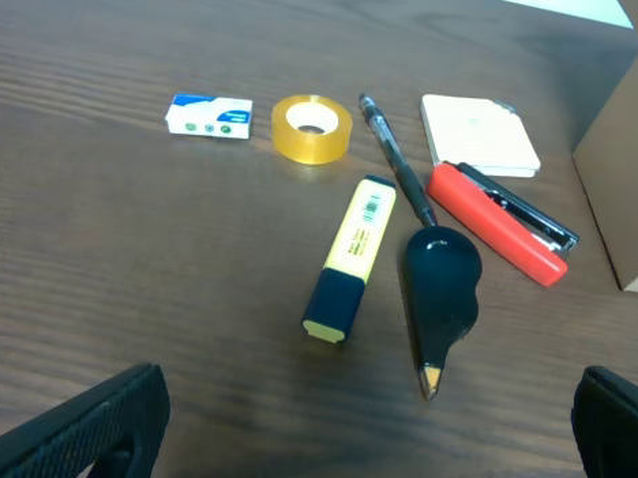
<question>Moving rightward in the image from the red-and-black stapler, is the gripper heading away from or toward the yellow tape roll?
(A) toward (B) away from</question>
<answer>B</answer>
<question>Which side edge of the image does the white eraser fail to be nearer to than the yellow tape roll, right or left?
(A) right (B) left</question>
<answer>A</answer>
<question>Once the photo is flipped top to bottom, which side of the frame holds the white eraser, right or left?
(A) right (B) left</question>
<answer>B</answer>
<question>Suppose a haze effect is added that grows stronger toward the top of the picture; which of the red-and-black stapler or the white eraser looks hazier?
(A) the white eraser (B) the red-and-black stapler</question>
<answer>A</answer>
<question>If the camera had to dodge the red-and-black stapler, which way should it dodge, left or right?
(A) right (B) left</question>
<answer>B</answer>
